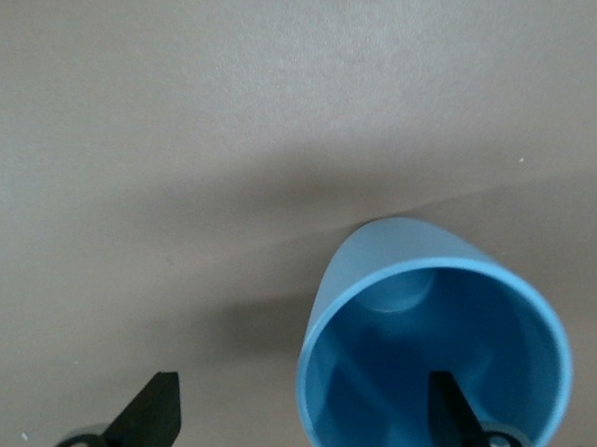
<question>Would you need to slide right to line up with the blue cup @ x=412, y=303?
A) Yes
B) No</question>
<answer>A) Yes</answer>
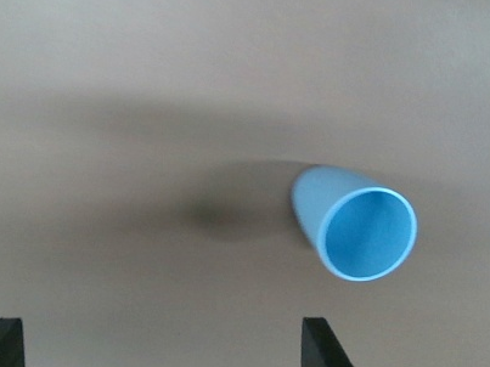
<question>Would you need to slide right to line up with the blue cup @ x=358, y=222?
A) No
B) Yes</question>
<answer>B) Yes</answer>
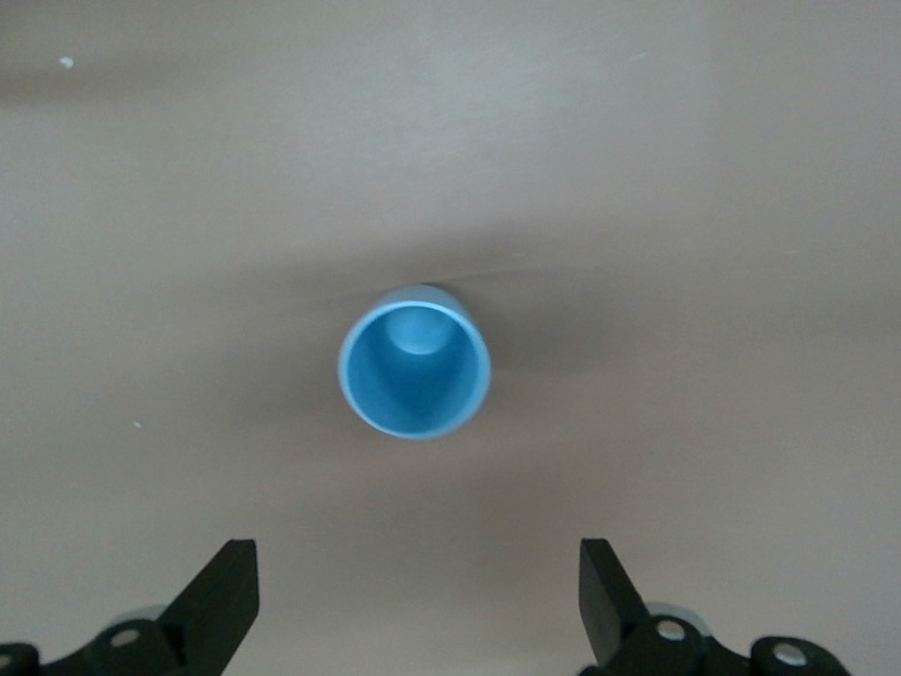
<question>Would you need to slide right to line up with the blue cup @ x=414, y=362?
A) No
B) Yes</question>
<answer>A) No</answer>
